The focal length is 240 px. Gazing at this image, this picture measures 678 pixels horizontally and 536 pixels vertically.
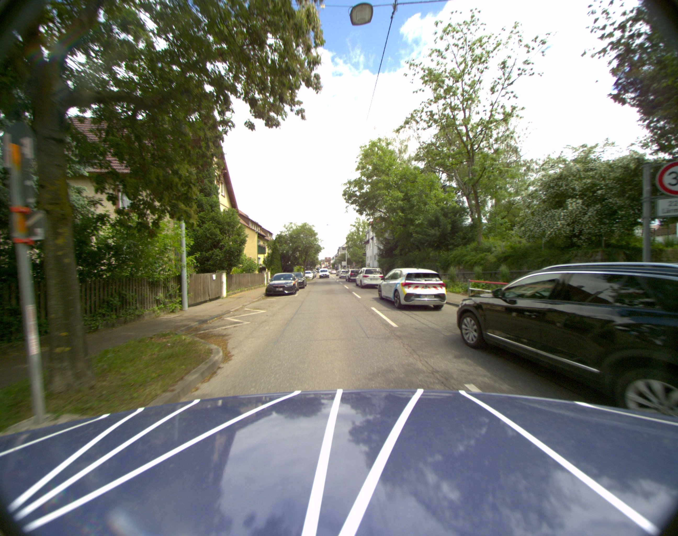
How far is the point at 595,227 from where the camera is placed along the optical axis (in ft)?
30.2

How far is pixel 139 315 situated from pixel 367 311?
7.39 meters

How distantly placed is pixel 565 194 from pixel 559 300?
37.2 feet

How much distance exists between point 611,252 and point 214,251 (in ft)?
60.8

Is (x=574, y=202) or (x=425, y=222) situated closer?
(x=574, y=202)

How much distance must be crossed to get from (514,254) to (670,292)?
40.6 feet

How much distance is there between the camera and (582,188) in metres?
9.79

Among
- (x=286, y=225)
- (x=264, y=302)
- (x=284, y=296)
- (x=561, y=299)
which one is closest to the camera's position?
(x=561, y=299)

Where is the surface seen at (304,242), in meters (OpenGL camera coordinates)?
(-4.68, 3.66, -30.77)

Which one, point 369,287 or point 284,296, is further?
point 369,287

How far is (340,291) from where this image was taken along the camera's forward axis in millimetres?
16260

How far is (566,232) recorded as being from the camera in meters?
9.28

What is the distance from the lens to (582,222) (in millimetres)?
9637

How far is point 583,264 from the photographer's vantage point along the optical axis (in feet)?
31.4

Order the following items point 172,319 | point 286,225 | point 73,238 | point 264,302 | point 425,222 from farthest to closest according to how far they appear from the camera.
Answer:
1. point 286,225
2. point 425,222
3. point 264,302
4. point 172,319
5. point 73,238

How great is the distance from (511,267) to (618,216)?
4.59 metres

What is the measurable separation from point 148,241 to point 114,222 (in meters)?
0.75

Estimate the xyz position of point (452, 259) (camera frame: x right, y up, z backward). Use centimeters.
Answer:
(857, 85, -1825)

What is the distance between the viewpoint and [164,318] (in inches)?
332

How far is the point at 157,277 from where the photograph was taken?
27.2ft

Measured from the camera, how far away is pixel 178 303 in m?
9.23

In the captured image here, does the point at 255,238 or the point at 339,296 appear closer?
the point at 339,296

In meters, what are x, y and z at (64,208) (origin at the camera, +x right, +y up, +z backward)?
(-7.99, 1.78, -6.89)
